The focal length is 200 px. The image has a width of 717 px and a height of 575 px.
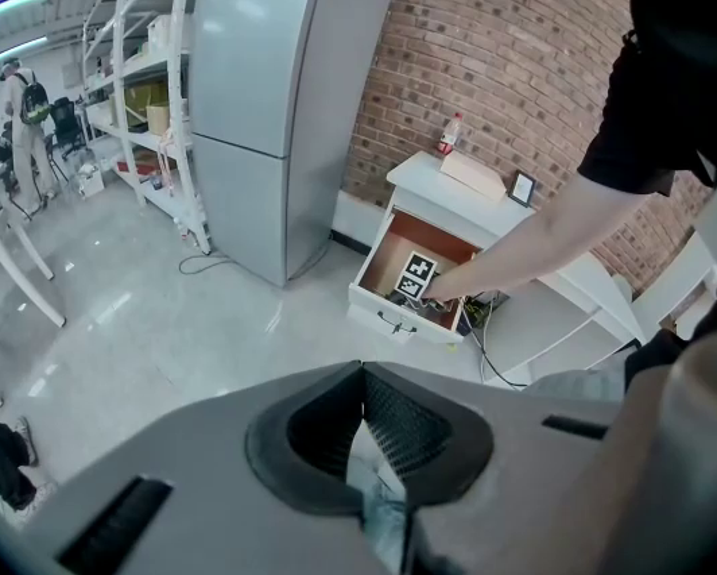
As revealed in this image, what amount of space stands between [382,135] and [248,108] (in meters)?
0.68

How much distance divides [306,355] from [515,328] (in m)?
1.11

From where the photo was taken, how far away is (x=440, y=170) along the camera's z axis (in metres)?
0.64

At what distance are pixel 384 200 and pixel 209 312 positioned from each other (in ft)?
3.66

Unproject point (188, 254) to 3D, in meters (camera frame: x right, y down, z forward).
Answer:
(-1.020, -0.173, 0.995)

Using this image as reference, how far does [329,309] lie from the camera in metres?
1.07

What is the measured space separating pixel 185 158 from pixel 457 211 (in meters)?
1.08

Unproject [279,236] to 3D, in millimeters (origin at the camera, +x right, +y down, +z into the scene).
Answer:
(-318, -200, 769)

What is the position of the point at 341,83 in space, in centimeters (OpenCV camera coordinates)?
(-6.2, -74.3, 52.9)

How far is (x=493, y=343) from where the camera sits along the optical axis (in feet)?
3.59

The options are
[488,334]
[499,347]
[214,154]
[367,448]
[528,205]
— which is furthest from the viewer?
[488,334]

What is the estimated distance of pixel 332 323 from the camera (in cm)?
103.0

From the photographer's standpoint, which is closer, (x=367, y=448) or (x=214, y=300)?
(x=367, y=448)

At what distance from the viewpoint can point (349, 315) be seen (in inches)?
42.31

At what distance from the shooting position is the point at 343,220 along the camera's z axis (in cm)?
128.4

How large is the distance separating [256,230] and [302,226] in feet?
0.70

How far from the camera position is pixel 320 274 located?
3.913 ft

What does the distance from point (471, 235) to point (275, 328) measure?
0.89 meters

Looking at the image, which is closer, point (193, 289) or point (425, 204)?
point (425, 204)

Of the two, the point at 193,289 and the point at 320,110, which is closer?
the point at 320,110

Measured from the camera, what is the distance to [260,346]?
0.86 m

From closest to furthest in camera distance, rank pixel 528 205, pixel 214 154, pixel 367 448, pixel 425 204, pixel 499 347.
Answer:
pixel 425 204
pixel 214 154
pixel 367 448
pixel 528 205
pixel 499 347

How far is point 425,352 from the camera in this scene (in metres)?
1.07
